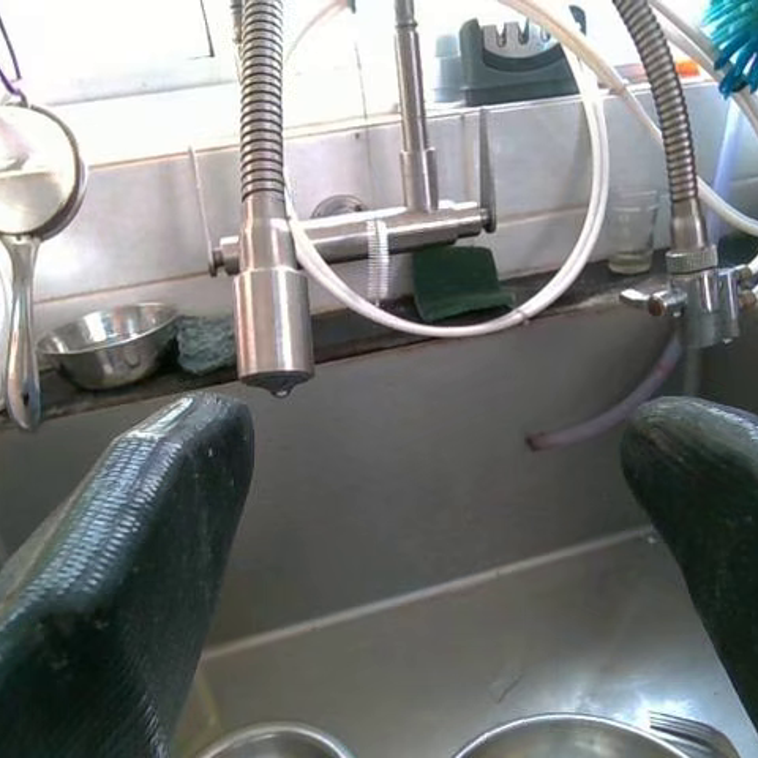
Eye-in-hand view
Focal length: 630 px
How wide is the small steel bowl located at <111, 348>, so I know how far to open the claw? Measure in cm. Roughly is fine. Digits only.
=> 7
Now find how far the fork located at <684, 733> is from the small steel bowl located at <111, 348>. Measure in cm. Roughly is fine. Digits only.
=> 41
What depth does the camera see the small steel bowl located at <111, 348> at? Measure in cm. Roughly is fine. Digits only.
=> 37
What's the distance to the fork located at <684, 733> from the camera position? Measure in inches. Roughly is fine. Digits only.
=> 15
